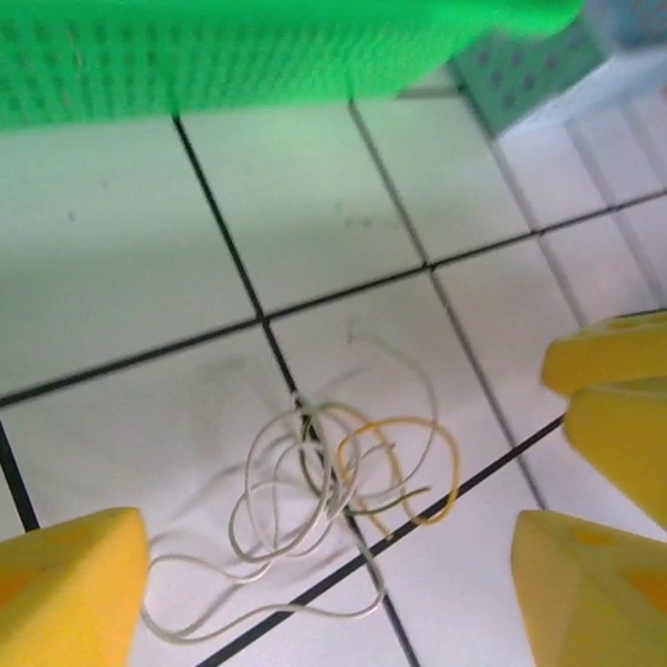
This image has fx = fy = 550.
To back the gripper away from the pale blue basket located at (564, 68) along the image's horizontal axis, should it move left or right? Return JSON.
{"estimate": "left"}
In the photo, which way is toward the pale blue basket located at (564, 68) for the gripper, vertically speaking? Return JSON.
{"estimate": "up"}
